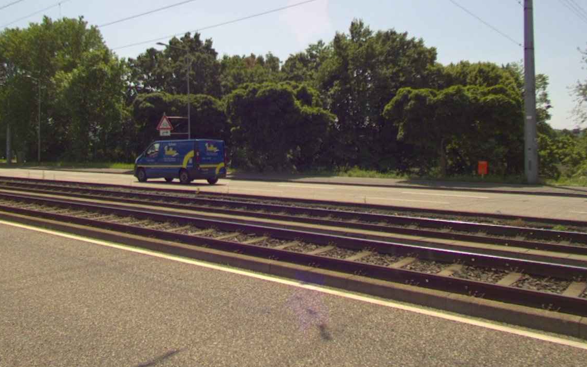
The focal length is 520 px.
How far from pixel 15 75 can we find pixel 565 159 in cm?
6034

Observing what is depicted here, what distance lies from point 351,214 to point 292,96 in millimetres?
18721

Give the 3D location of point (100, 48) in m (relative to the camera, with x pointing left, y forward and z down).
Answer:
(22.30, 56.96, -15.12)

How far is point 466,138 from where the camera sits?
83.7 feet

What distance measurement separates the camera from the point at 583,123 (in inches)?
1162

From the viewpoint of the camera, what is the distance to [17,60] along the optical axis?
176 ft

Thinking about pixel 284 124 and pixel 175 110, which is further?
pixel 175 110

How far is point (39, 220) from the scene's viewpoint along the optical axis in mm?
11193

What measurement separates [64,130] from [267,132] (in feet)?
114

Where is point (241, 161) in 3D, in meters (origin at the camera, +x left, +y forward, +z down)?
(2.23, 21.83, -0.93)

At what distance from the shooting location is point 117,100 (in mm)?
46553

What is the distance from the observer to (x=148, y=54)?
45.2 metres

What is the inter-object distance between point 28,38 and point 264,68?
89.7 feet

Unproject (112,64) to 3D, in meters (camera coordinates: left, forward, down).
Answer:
(17.74, 48.36, -11.21)

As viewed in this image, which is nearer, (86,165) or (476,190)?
(476,190)

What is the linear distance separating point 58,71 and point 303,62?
83.0 feet

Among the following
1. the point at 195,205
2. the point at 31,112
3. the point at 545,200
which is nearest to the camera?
the point at 195,205

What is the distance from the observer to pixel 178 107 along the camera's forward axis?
36.3 m

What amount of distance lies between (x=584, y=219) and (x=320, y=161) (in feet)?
140

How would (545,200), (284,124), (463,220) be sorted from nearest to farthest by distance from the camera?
(463,220), (545,200), (284,124)

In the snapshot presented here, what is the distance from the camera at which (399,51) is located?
45630mm

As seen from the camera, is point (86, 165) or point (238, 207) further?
point (86, 165)

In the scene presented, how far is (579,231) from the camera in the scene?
30.1 feet
